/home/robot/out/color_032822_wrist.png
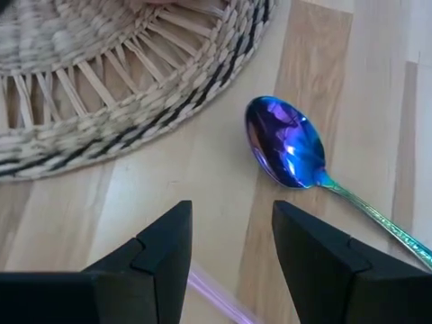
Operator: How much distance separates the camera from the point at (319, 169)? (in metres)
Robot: About 0.176 meters.
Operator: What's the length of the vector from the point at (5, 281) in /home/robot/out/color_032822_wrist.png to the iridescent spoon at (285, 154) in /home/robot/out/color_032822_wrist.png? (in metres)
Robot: About 0.147 meters apart.
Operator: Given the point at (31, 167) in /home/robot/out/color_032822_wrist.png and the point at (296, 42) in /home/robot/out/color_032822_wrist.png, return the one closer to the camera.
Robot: The point at (31, 167) in /home/robot/out/color_032822_wrist.png is in front.
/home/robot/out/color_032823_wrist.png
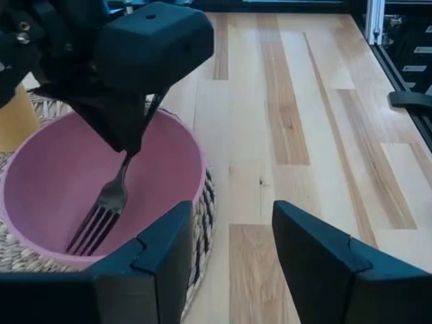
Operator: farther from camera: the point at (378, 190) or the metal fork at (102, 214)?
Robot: The farther one is the point at (378, 190).
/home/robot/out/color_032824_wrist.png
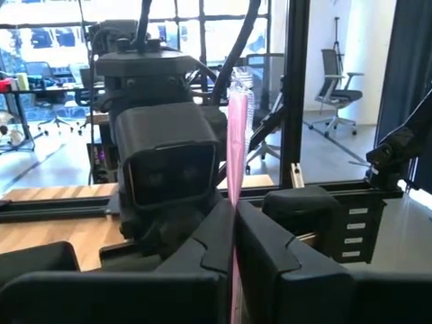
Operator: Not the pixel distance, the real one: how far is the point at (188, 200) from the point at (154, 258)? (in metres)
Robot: I get 0.039 meters.
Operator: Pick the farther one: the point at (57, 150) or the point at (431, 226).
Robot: The point at (57, 150) is further.
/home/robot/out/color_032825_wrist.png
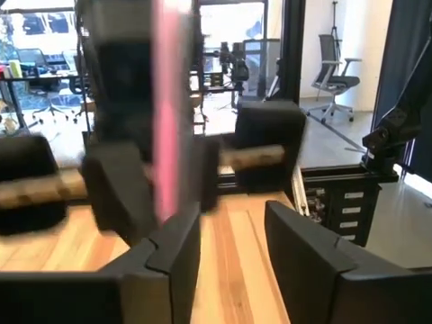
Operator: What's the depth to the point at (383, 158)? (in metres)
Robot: The depth is 0.711 meters.
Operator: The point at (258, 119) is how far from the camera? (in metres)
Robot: Depth: 0.187 meters.
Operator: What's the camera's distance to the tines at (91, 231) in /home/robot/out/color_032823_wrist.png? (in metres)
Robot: Around 0.241 meters.
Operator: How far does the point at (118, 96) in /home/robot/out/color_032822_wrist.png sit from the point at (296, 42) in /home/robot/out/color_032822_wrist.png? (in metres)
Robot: Approximately 0.127 meters.
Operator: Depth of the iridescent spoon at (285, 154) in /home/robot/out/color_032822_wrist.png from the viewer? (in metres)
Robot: Around 0.165 meters.
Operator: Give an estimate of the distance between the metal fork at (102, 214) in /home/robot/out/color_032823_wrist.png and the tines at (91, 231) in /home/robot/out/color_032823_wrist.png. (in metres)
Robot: I'd say 0.017 meters.
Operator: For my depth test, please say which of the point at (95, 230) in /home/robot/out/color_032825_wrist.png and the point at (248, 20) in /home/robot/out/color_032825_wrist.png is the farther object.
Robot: The point at (248, 20) in /home/robot/out/color_032825_wrist.png.
